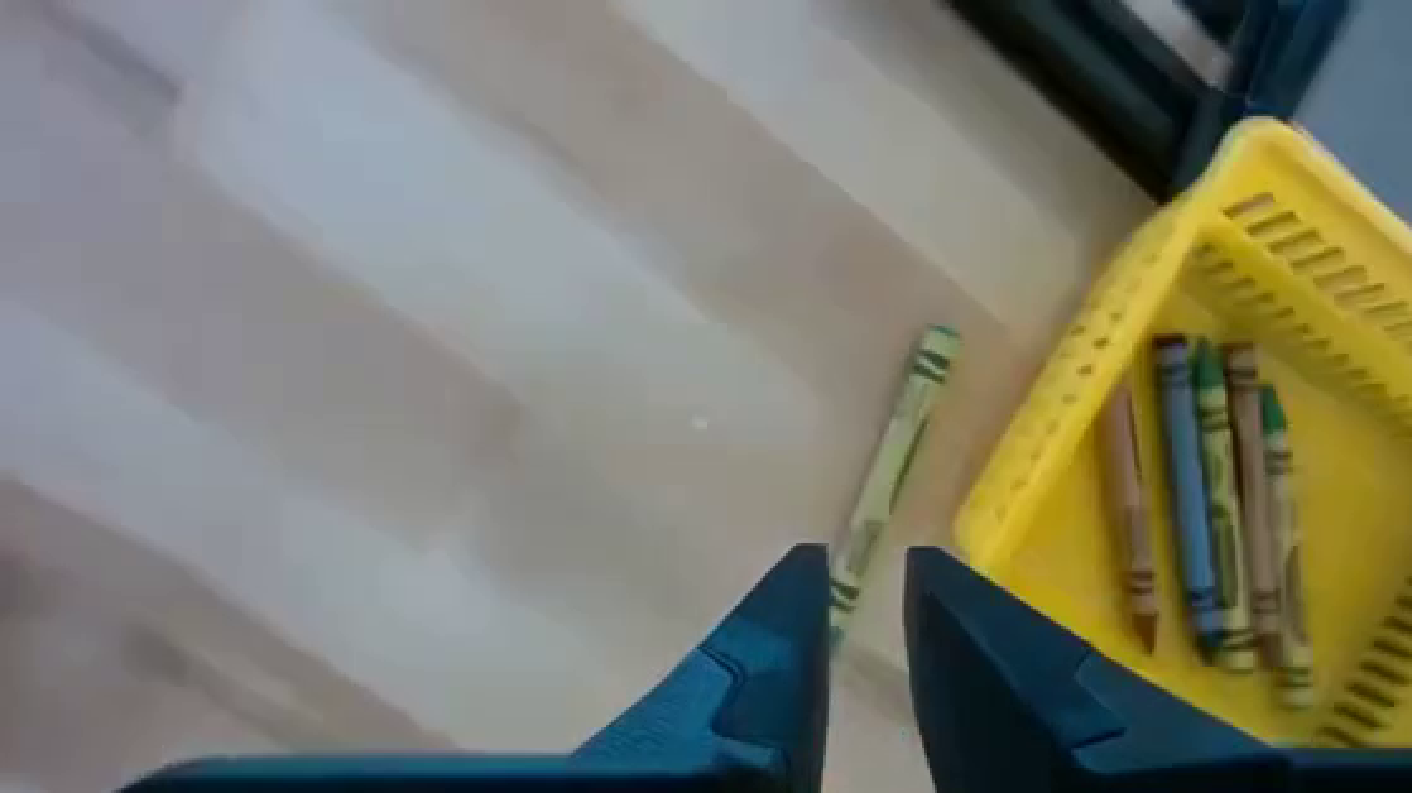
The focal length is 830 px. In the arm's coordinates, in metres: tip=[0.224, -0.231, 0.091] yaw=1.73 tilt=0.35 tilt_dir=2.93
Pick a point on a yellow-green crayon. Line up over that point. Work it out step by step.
Yellow-green crayon: at (890, 468)
Going straight down, the gripper lands at: (799, 514)
Gap right in the image ≈ 0.023 m
Gap up in the image ≈ 0.011 m
Image right, in the arm's axes = (cos(yaw), sin(yaw)) = (cos(1.73), sin(1.73)) = (-0.159, 0.987)
Image up, in the arm's axes = (-sin(yaw), cos(yaw)) = (-0.987, -0.159)
Move = gap right × image right + gap up × image up = 0.023 × (-0.159, 0.987) + 0.011 × (-0.987, -0.159) = (-0.015, 0.021) m
New position = tip + move = (0.224, -0.231) + (-0.015, 0.021) = (0.209, -0.210) m
Distance to move = √((-0.015)² + 0.021²) = 0.026 m
Lined up before the move (within 0.02 m)? 0.026 ≥ 0.02, so no
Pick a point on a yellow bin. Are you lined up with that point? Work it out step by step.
Yellow bin: at (1087, 402)
Going straight down, the gripper lands at: (799, 514)
Gap right in the image ≈ 0.052 m
Gap up in the image ≈ 0.026 m
Image right, in the arm's axes = (cos(yaw), sin(yaw)) = (cos(1.73), sin(1.73)) = (-0.159, 0.987)
Image up, in the arm's axes = (-sin(yaw), cos(yaw)) = (-0.987, -0.159)
Move = gap right × image right + gap up × image up = 0.052 × (-0.159, 0.987) + 0.026 × (-0.987, -0.159) = (-0.034, 0.047) m
New position = tip + move = (0.224, -0.231) + (-0.034, 0.047) = (0.190, -0.184) m
Distance to move = √((-0.034)² + 0.047²) = 0.058 m
Lined up (within 0.02 m)? 0.058 ≥ 0.02, so no
